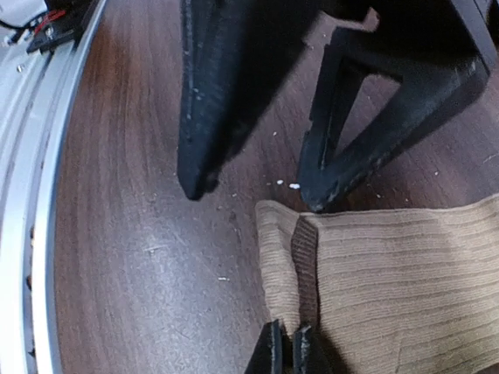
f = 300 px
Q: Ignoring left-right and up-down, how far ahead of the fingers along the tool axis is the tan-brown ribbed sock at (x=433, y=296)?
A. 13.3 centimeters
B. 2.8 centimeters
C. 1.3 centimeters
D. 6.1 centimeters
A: C. 1.3 centimeters
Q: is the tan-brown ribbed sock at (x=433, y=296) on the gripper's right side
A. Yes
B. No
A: A. Yes
